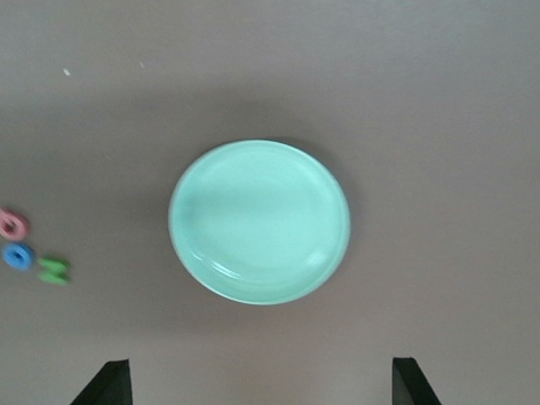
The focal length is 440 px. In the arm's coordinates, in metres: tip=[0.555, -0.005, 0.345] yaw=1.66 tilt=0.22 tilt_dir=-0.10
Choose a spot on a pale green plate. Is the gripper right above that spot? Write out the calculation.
Pale green plate: pixel (260, 220)
Where the gripper would land: (290, 159)
Error right in the picture ~ -0.036 m
Error up in the picture ~ -0.073 m
Picture right, in the arm's axes = (cos(yaw), sin(yaw)) = (cos(1.66), sin(1.66)) = (-0.089, 0.996)
Picture up, in the arm's axes = (-sin(yaw), cos(yaw)) = (-0.996, -0.089)
Move = error right * picture right + error up * picture up = -0.036 * (-0.089, 0.996) + (-0.073) * (-0.996, -0.089) = (0.076, -0.029) m
Target = tip + move = (0.555, -0.005) + (0.076, -0.029) = (0.631, -0.034) m
Distance to move = sqrt(0.076**2 + (-0.029)**2) = 0.081 m
Lined up (within 0.02 m)? 0.081 >= 0.02, so no
